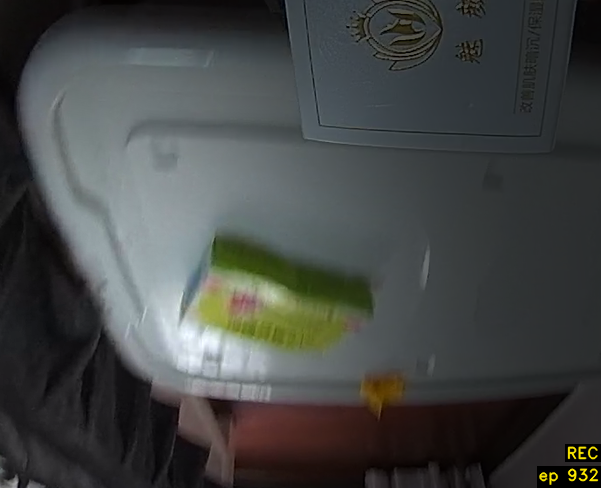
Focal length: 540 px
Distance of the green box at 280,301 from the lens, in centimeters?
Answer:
42.2
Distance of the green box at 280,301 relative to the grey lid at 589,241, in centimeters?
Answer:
25.7
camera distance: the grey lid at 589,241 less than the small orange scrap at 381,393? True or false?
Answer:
true
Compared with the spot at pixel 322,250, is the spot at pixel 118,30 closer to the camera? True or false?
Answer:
true
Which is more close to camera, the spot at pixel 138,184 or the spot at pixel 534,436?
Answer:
spot at pixel 138,184
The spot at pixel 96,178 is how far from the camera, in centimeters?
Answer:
37.3
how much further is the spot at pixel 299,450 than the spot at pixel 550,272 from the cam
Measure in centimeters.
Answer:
145.6
